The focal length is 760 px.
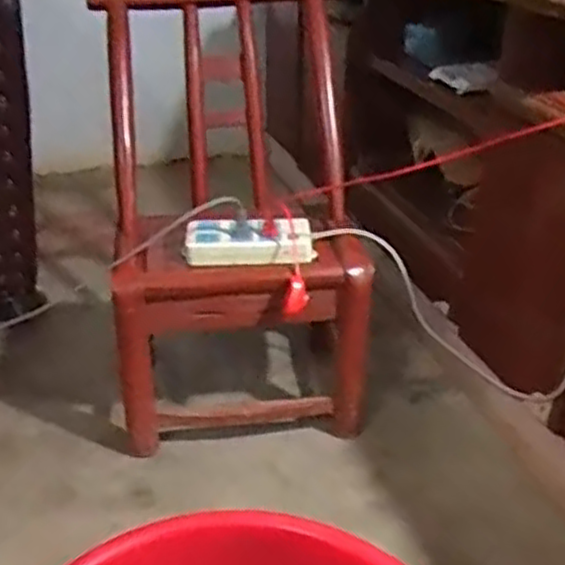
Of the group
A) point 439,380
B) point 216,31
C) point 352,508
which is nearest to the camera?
point 352,508

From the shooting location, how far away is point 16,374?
4.875 feet

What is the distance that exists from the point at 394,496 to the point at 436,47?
0.888 metres

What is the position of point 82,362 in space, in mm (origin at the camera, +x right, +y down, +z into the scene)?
(-404, 162, 1533)

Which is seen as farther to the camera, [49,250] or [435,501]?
[49,250]

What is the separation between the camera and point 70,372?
153.2cm

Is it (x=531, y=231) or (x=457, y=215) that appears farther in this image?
(x=457, y=215)

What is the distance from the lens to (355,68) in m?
1.551

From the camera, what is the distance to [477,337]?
50.43 inches

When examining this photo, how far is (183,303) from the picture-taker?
1.092 metres

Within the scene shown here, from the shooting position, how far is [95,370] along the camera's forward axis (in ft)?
5.074

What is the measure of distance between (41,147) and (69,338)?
52.0 centimetres

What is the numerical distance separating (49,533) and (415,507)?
53.2 centimetres

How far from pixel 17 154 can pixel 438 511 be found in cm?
89.0

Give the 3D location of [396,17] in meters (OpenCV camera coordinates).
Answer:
(0.220, -0.511, 1.503)

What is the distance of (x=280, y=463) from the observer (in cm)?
120.1

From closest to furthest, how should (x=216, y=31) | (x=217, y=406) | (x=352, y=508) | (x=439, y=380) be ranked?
(x=352, y=508)
(x=217, y=406)
(x=439, y=380)
(x=216, y=31)

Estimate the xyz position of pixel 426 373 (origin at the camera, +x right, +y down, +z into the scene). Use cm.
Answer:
(26.0, 16.5, 138.1)

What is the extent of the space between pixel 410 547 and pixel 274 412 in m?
0.305

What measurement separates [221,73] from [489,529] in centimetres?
81.5

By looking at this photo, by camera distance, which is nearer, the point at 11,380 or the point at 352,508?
the point at 352,508

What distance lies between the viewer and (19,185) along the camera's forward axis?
134.3cm

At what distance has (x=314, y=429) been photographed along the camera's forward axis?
48.25 inches
